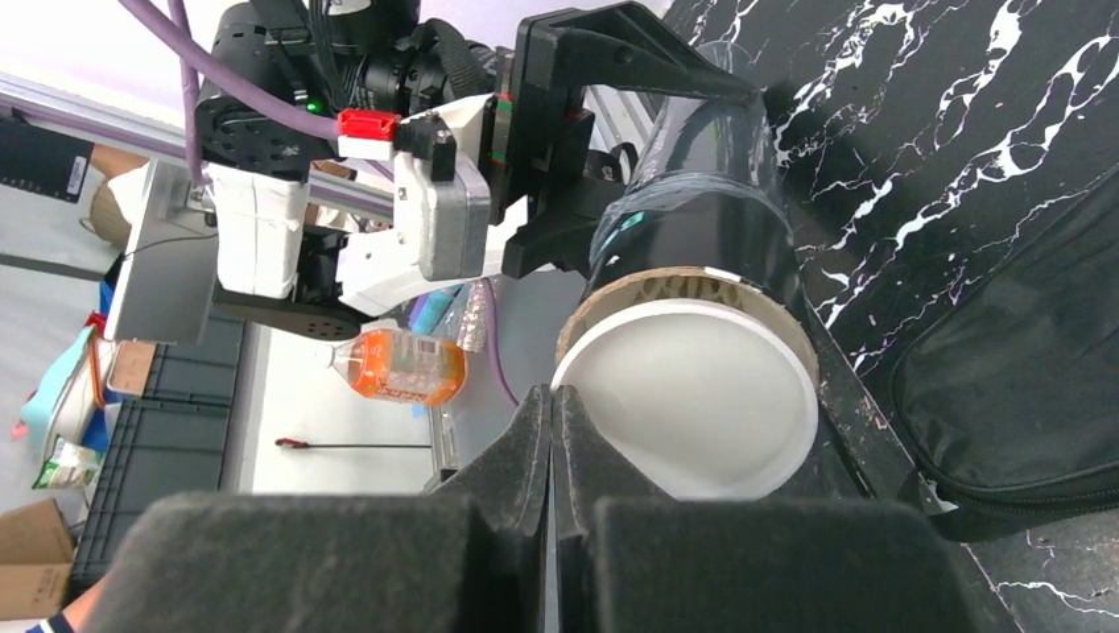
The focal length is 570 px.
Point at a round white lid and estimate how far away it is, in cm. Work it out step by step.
Location: (689, 379)
Endpoints: (611, 315), (789, 476)
Apparent span = sqrt((789 - 611)^2 + (476 - 315)^2) = 240 px
True span: about 5.8 cm
Distance = focal length * true span / apparent span = 570 * 5.8 / 240 = 13.8 cm
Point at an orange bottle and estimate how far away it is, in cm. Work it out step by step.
Location: (397, 365)
Endpoints: (333, 357), (466, 374)
Apparent span = sqrt((466 - 333)^2 + (374 - 357)^2) = 134 px
True span: about 18.2 cm
Distance = focal length * true span / apparent span = 570 * 18.2 / 134 = 77.4 cm
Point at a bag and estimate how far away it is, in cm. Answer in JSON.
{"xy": [1008, 372], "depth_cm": 26.8}
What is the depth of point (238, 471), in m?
2.110
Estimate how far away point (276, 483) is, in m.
2.148
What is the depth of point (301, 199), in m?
0.368
